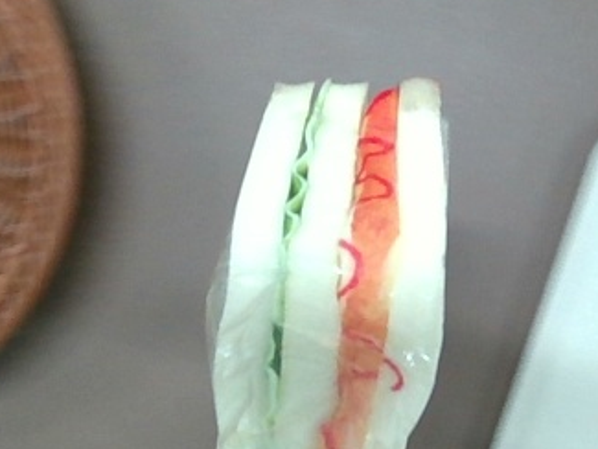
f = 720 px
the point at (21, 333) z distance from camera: 42.1 cm
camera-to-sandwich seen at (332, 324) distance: 15.3 cm
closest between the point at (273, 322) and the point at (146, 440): The point at (273, 322)
